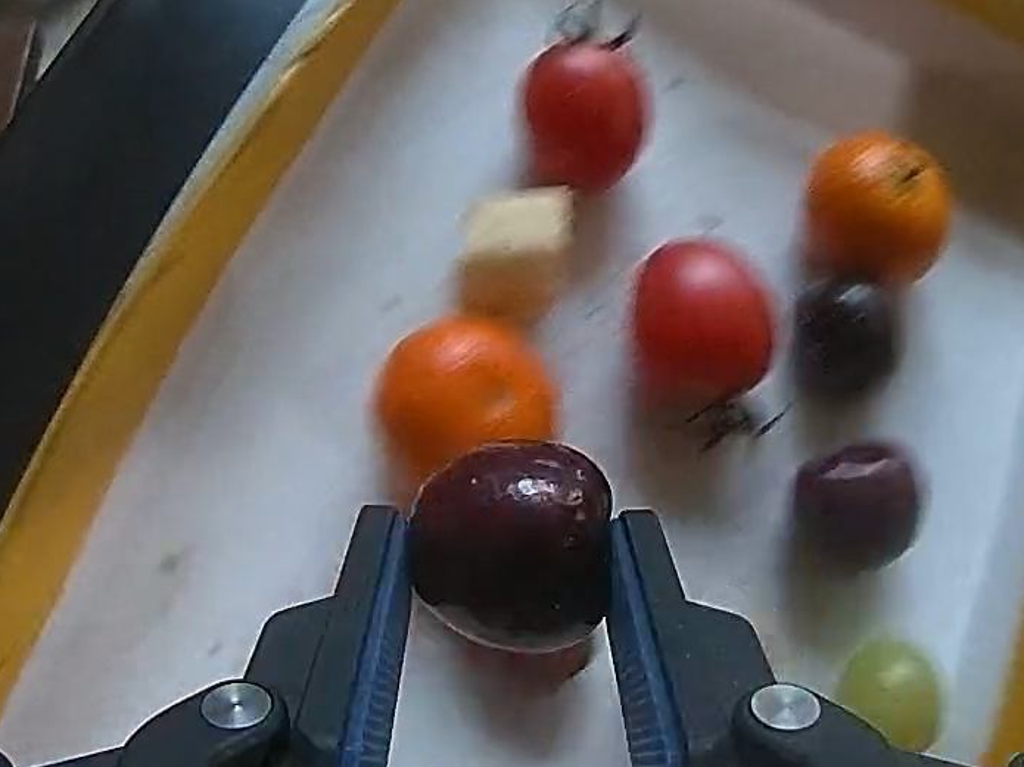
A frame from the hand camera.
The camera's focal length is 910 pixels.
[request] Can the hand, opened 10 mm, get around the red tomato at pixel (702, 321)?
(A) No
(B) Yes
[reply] A
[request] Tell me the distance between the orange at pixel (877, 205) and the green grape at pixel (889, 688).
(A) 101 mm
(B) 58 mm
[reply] A
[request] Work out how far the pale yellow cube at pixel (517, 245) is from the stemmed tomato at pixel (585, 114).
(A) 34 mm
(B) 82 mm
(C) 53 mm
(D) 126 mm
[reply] A
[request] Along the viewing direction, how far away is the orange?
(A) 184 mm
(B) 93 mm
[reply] A
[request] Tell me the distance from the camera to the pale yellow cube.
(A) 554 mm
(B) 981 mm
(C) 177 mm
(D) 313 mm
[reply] C
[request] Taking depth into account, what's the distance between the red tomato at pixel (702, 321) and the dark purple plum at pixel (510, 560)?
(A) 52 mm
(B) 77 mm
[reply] B
